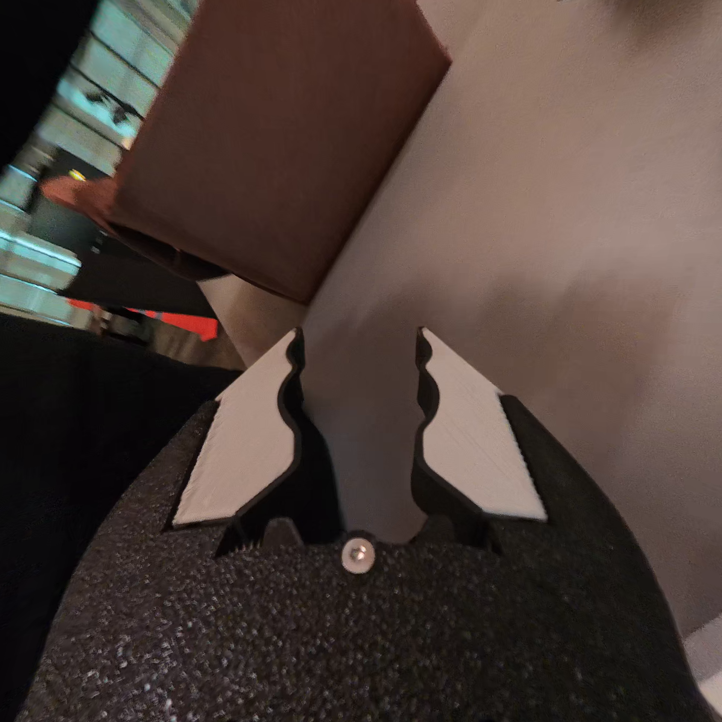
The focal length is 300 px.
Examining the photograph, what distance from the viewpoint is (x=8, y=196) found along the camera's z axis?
4.93 metres

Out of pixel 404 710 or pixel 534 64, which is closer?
pixel 404 710

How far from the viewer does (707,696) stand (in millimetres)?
107

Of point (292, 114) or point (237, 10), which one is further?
point (292, 114)

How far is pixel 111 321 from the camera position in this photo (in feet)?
13.24

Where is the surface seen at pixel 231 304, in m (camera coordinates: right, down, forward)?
(-0.312, -0.136, 0.732)

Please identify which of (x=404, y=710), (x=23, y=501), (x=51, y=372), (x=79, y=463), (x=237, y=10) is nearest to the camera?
(x=404, y=710)

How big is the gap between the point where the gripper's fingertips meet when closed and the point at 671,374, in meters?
0.18

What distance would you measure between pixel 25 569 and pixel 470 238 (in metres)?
0.40

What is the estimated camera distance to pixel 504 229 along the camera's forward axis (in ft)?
0.88

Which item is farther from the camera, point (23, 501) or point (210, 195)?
point (210, 195)

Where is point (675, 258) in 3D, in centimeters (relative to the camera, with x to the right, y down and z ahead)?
(19.2, -6.2, 18.5)

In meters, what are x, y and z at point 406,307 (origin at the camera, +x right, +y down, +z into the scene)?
(0.048, -0.056, 0.315)

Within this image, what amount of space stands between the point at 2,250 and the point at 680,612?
7.87 metres

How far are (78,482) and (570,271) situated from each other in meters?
0.39

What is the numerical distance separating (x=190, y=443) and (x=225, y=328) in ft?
2.30

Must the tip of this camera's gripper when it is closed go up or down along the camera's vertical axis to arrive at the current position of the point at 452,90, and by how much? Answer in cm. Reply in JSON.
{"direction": "up", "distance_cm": 31.0}

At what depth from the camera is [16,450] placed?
0.685 ft

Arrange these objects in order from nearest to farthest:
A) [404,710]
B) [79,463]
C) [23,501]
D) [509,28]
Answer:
1. [404,710]
2. [23,501]
3. [79,463]
4. [509,28]

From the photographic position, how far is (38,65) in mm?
244

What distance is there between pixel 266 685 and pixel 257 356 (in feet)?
1.86

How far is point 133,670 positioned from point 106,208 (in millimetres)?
458

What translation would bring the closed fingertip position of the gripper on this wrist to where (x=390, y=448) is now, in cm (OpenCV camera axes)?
(2.7, 9.5, 12.7)

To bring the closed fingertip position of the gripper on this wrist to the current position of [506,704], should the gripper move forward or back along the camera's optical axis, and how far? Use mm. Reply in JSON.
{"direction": "back", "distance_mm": 115}

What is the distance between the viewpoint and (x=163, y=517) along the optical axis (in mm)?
61

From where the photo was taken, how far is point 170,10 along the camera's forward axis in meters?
4.94

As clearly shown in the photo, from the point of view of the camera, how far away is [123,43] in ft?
16.39
